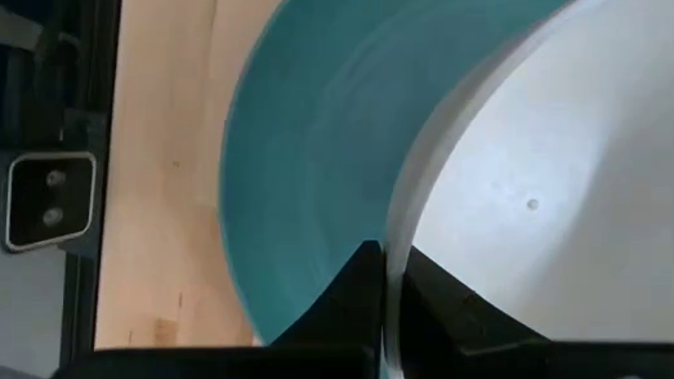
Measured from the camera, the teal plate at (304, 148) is 19.1 centimetres away.
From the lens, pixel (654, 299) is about 13.2 centimetres away.
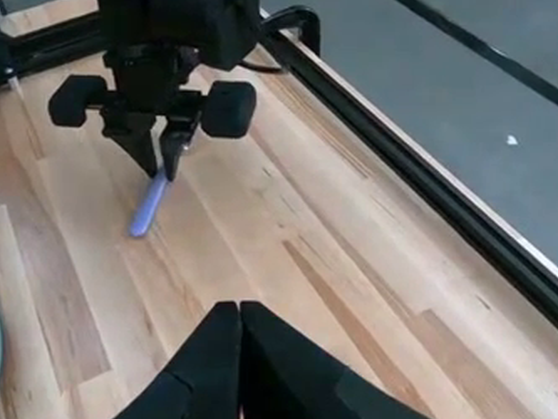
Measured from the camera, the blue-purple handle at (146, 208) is 51.2 centimetres away.
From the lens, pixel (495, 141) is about 199.9 centimetres away.
